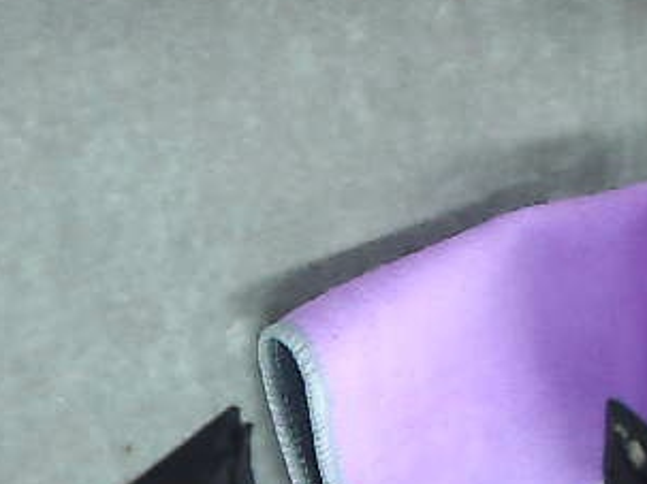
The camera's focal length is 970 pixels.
- Report the depth value at the spot at pixel 28,111. Give it in metres.
- 0.265 m
- How far is the spot at pixel 566,263 from me, looking through this camera in metres?
- 0.314 m
- Give me the range from the camera to the spot at pixel 88,1. Give it in metres.
- 0.269 m
- Could you estimate how far the spot at pixel 116,318 is from the camera in metres?
- 0.280 m
- Depth reading at the spot at pixel 180,122 in metres?
- 0.283 m
- Can you tell how far the spot at pixel 445,314 is from the camera in metres?
- 0.302 m
